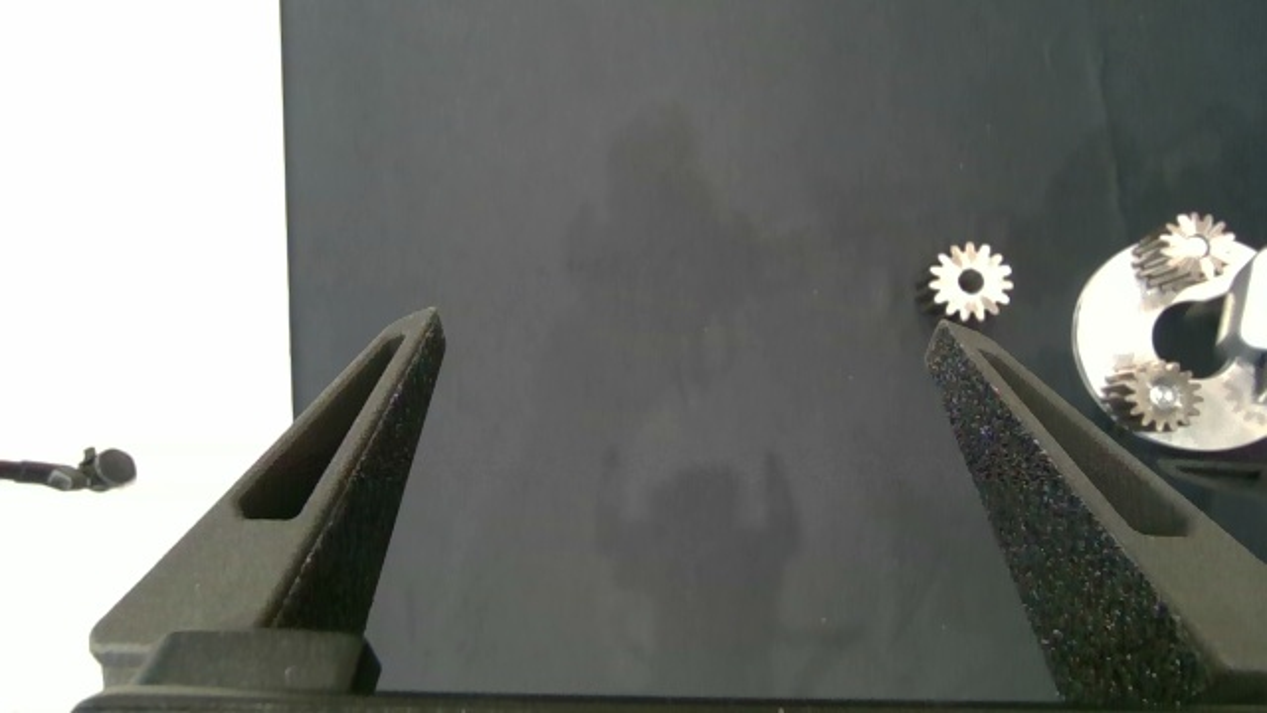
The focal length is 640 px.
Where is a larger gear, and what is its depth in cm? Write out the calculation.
Position in the image: (1180, 254)
Edge pixels: (1167, 228), (1202, 280)
Size in the image = √((1202 - 1167)² + (280 - 228)²) = 63 px
Physical size ≈ 3.8 cm
Depth = focal length · physical size / size in the image = 640 · 3.8 / 63 = 38.6 cm
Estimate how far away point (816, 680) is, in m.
0.409
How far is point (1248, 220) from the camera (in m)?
0.423
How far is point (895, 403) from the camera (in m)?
0.431
